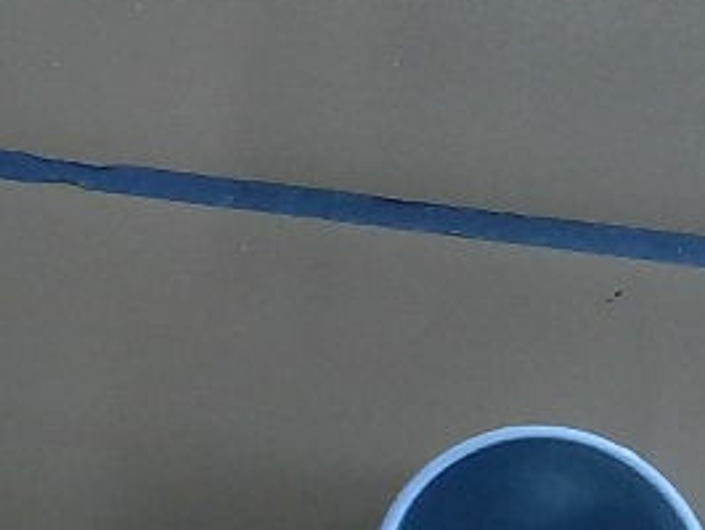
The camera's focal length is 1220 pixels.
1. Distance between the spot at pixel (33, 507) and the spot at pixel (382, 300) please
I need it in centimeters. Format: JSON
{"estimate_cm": 13.3}
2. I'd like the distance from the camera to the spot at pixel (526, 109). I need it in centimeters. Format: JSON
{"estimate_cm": 39.7}
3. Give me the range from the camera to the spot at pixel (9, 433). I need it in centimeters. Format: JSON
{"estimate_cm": 40.5}
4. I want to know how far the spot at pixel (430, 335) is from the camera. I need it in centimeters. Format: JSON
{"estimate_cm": 39.2}
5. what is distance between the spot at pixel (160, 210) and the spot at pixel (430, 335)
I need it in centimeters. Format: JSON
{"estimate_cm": 9.9}
